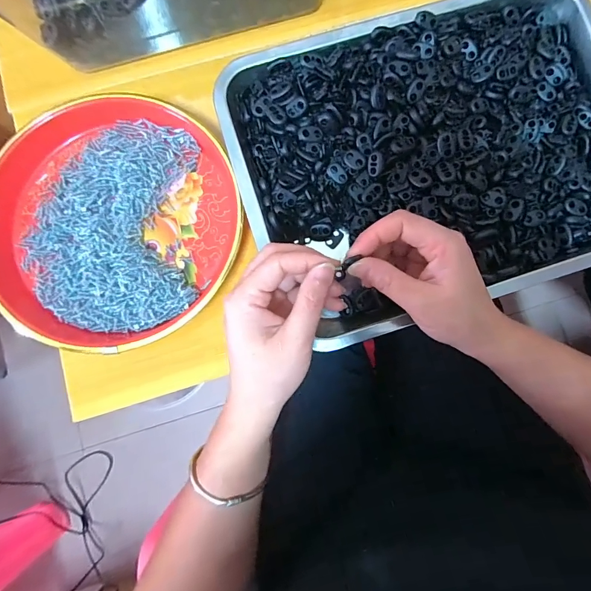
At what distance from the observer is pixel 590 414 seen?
0.248m

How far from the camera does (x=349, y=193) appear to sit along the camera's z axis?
1.027ft

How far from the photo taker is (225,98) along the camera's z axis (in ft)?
1.054

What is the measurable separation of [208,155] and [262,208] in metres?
0.091

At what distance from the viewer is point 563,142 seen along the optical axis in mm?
307

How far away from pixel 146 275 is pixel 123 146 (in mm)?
129

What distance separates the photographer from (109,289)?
33.7 centimetres

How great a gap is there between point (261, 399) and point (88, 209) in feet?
0.802

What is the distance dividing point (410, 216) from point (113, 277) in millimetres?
255

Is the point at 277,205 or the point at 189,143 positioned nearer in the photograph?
the point at 277,205

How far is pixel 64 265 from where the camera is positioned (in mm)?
346

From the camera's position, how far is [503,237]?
286 mm

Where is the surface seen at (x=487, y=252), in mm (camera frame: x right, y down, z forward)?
(159, -36, 288)

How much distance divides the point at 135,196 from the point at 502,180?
322mm

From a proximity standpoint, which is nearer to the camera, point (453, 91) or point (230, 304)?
point (230, 304)

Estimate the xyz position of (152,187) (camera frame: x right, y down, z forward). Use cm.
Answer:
(-12.9, -10.0, 34.7)

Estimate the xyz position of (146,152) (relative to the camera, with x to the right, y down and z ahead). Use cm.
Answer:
(-13.8, -13.5, 35.2)

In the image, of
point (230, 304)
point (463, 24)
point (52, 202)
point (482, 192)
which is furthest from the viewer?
point (52, 202)

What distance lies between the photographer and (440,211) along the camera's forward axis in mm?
288

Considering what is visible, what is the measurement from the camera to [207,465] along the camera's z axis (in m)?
0.262

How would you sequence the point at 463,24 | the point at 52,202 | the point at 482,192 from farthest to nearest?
the point at 52,202, the point at 463,24, the point at 482,192

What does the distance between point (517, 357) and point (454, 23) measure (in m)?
0.301

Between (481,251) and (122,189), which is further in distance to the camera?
(122,189)
